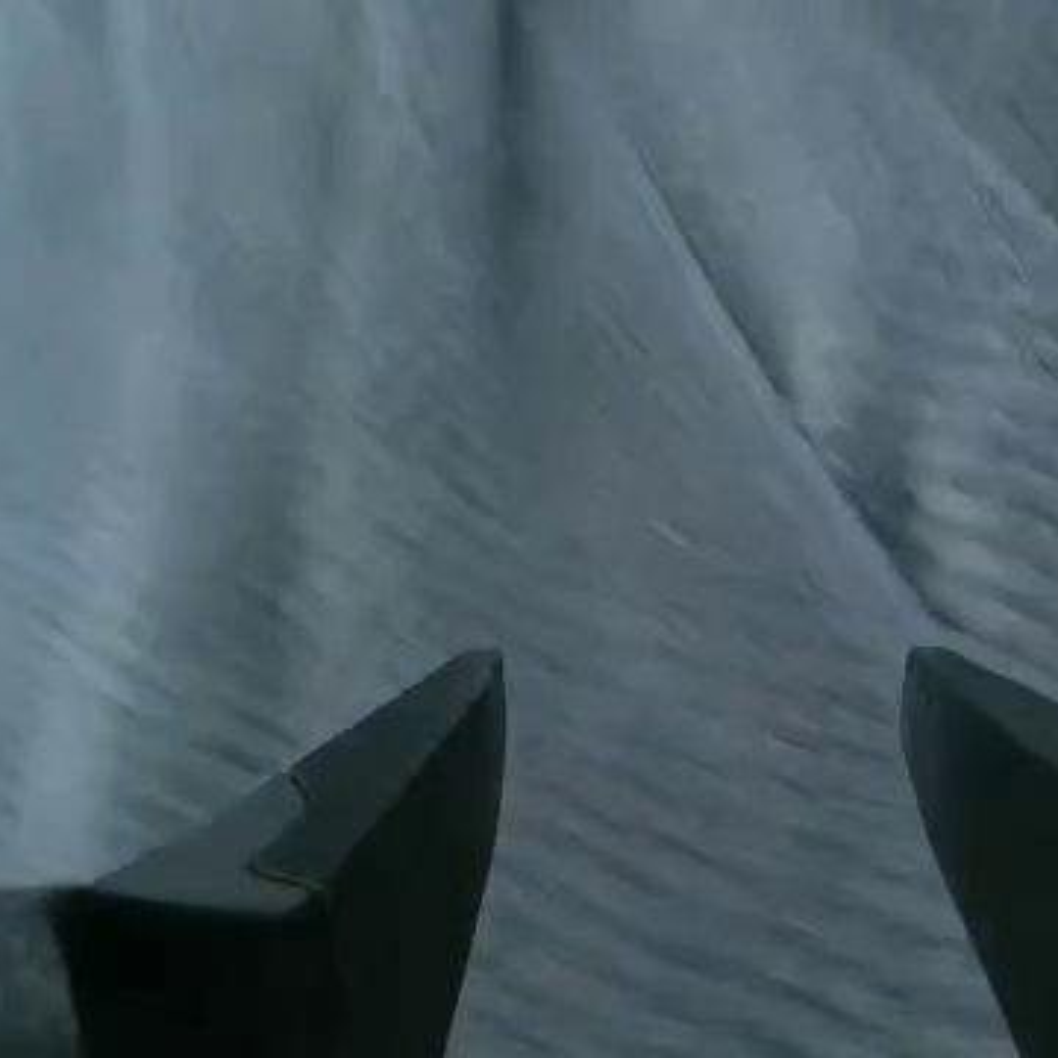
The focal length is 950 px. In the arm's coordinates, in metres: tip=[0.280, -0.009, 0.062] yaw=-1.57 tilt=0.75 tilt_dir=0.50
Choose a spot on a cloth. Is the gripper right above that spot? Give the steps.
Cloth: pixel (689, 348)
Where the gripper would land: (842, 732)
Offset right in the image ≈ -0.025 m
Offset up in the image ≈ 0.075 m
Image right, in the arm's axes = (cos(yaw), sin(yaw)) = (cos(-1.57), sin(-1.57)) = (0.001, -1.000)
Image up, in the arm's axes = (-sin(yaw), cos(yaw)) = (1.000, 0.001)
Move = offset right * image right + offset up * image up = -0.025 * (0.001, -1.000) + 0.075 * (1.000, 0.001) = (0.075, 0.025) m
Goal = tip + move = (0.280, -0.009) + (0.075, 0.025) = (0.355, 0.016) m
Length of the move = sqrt(0.075^2 + 0.025^2) = 0.079 m
Lined up (within 0.02 m)? 0.079 >= 0.02, so no
